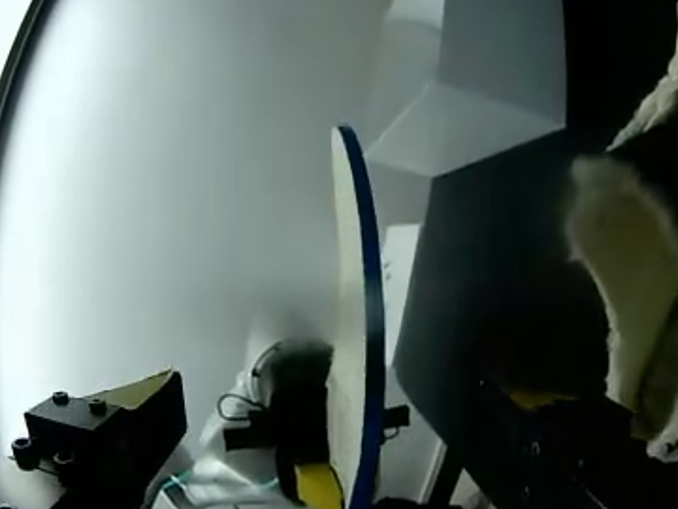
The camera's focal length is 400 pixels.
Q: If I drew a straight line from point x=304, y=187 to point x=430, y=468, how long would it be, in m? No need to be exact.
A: 1.5
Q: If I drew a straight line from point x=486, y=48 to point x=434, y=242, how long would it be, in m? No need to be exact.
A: 0.4
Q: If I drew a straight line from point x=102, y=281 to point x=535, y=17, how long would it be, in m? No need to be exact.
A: 1.7
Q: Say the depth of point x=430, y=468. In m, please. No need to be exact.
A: 1.7
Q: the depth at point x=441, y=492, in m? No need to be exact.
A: 1.7
